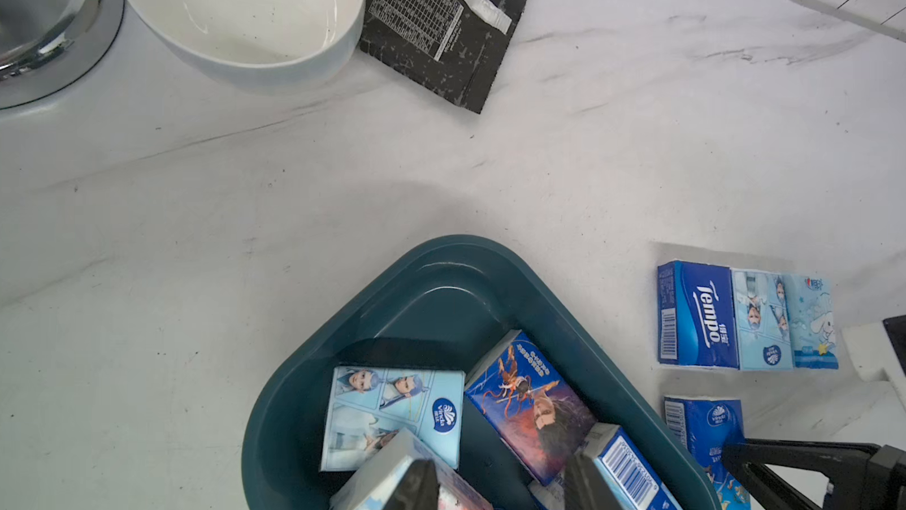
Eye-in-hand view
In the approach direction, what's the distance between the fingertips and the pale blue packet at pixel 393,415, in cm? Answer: Roughly 9 cm ahead of the tips.
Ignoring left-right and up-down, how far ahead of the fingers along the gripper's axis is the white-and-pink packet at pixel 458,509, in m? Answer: Approximately 0.06 m.
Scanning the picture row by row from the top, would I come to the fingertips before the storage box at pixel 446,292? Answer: No.
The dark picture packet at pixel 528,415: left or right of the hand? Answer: The dark picture packet at pixel 528,415? right.
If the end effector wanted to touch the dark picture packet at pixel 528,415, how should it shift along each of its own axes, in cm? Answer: Measured from the fingertips in the end effector's frame, the dark picture packet at pixel 528,415 lies 2 cm right, 9 cm down and 10 cm forward.
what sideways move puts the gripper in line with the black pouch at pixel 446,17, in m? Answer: Should be 0.03 m left.
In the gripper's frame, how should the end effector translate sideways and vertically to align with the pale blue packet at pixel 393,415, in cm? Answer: The alignment correction needed for the pale blue packet at pixel 393,415 in gripper coordinates is 5 cm left and 8 cm down.
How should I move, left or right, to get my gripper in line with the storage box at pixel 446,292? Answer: Left, as far as I can tell.
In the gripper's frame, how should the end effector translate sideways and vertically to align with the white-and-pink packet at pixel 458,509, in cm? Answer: It's 2 cm left and 11 cm down in the gripper's frame.
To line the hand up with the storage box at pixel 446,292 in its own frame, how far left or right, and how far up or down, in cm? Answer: The in-plane displacement from the gripper axis to the storage box at pixel 446,292 amounts to 3 cm left and 5 cm down.
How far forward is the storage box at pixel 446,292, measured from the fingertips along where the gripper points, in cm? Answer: 16 cm along the approach axis.
